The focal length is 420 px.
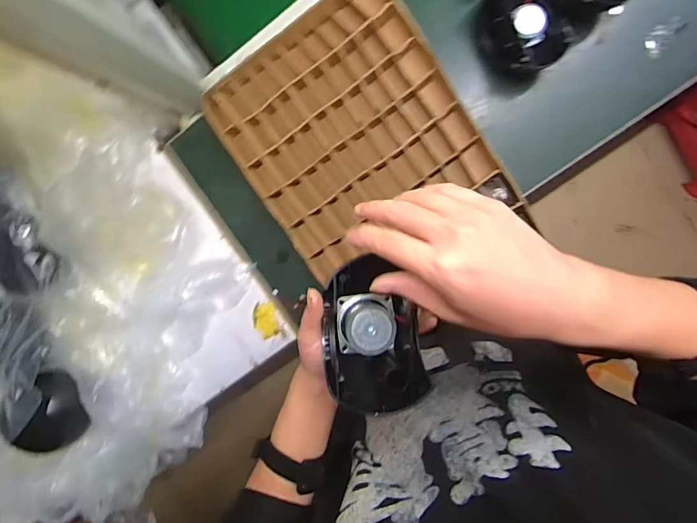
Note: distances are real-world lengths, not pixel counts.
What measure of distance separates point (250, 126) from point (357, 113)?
0.158m

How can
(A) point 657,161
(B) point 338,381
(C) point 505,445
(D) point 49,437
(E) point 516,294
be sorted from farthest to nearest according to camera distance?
1. (A) point 657,161
2. (D) point 49,437
3. (B) point 338,381
4. (C) point 505,445
5. (E) point 516,294

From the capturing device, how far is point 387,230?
268mm

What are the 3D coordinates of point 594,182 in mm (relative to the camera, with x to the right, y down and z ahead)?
(751, -242, 1280)

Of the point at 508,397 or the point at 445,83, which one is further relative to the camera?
the point at 445,83

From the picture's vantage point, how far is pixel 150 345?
676 millimetres

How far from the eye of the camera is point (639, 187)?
4.184 ft

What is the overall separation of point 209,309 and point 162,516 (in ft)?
3.760

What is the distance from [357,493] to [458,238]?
23.2cm

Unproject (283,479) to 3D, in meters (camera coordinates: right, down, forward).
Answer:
(-0.065, 0.220, 0.422)

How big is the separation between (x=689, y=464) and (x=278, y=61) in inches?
24.77

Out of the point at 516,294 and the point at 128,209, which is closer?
the point at 516,294

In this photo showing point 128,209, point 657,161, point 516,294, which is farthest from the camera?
point 657,161

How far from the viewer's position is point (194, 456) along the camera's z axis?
1548mm

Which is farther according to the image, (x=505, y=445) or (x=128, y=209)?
(x=128, y=209)

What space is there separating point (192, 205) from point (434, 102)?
0.408 metres

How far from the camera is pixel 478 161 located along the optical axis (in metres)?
0.598

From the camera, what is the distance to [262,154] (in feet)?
2.025

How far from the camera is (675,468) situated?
26.0 centimetres

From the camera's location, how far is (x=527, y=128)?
661 millimetres

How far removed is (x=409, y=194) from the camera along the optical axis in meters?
0.287

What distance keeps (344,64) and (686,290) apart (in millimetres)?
503

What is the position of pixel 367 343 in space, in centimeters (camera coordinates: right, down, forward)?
(1.6, 7.1, 36.1)
